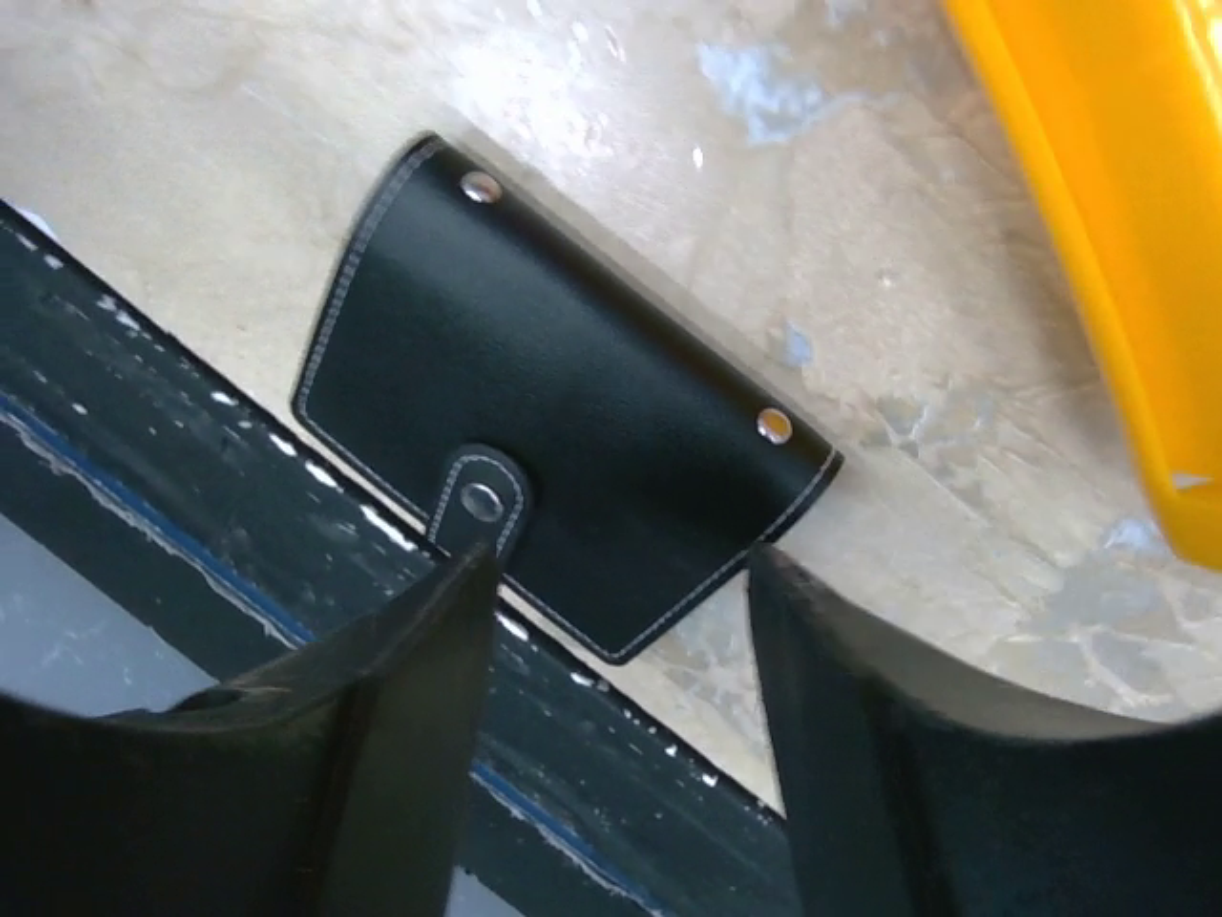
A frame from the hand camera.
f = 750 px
**Would the card holder located at [503, 383] make it through a 0.05 metres-wide passage?**
Nope.

**Please tell me whether the yellow bin located at [1104, 86] or the card holder located at [503, 383] is farther from the camera.**
The card holder is the farther one.

**Depth of the silver snap located at [478, 497] from the viewer? Answer in metres.**
It's 0.166 metres away.

